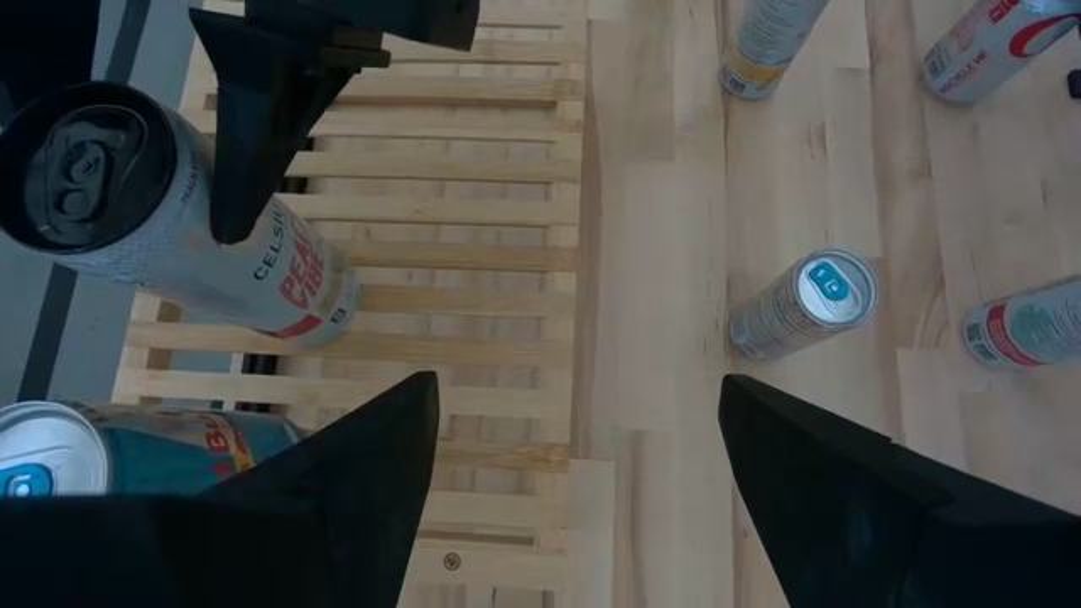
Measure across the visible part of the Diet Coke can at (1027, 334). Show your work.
Real span: about 5.4 cm
Edges: (1018, 295), (1035, 365)
Span in pixels = sqrt((1035 - 1018)^2 + (365 - 295)^2) = 72 px
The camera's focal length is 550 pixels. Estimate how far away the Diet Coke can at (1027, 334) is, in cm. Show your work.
Depth = focal length * real span / span in pixels = 550 * 5.4 / 72 = 41.2 cm
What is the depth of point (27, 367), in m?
1.32
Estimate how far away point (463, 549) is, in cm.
27.2
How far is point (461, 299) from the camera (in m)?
0.30
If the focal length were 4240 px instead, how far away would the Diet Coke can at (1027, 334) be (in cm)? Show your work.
Depth = focal length * real span / span in pixels = 4240 * 5.4 / 72 = 318.0 cm
